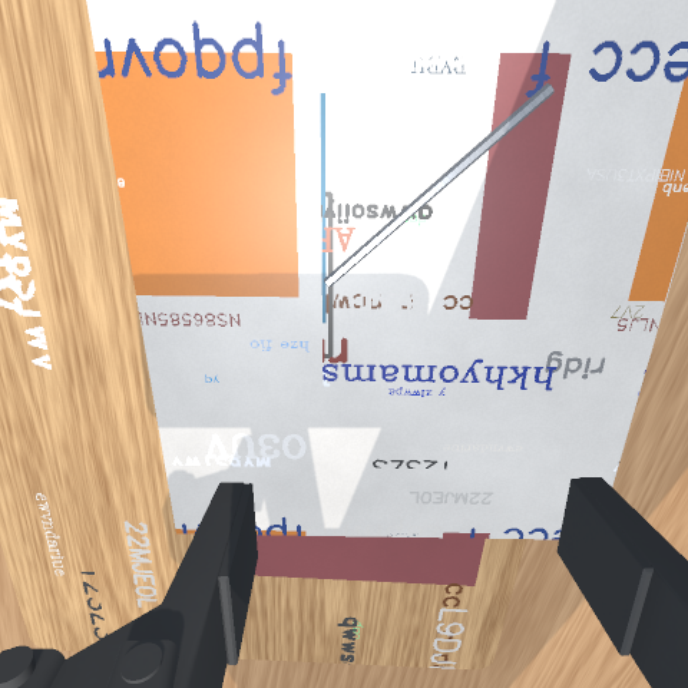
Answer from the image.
According to the wrist camera, the driver bit at pixel (442,182) sits relative to the claw's center line at 6.5 cm up.
Using the gripper's own axes, the move from the fingertips to the book at pixel (450,306) is 2.0 cm right, 3.0 cm up and 5.8 cm forward.
The gripper's vertical error to the spot at pixel (231,154), expressed in its own frame, is 7.2 cm up.
The left-right offset of the driver bit at pixel (442,182) with respect to the end effector is 1.4 cm right.
